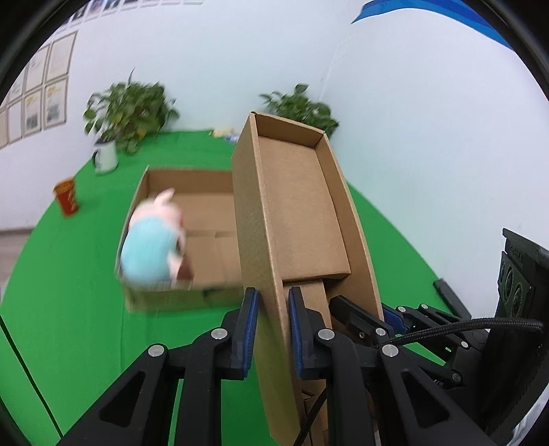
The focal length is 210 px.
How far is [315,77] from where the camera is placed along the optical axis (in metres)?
1.04

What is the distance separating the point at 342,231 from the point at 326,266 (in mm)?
37

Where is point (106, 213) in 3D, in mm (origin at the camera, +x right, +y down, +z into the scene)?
(-430, -60, 407)

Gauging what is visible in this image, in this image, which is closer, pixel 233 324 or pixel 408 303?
pixel 233 324

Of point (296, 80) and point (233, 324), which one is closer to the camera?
point (233, 324)

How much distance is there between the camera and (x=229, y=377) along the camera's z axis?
0.07 m

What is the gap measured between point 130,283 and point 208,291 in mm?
116

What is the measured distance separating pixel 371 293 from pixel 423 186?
0.70 metres

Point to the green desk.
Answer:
[69,308]

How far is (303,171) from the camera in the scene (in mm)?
189

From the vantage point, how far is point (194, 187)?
0.53 metres

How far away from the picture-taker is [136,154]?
0.70m

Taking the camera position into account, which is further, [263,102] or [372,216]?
[263,102]

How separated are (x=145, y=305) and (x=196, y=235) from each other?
190 mm

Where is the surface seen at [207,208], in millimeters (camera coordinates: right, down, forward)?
(-168, -72, 500)

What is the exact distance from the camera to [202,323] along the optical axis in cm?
29.1

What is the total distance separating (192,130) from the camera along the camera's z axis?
1.08m

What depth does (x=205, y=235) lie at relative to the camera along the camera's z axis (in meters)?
0.43
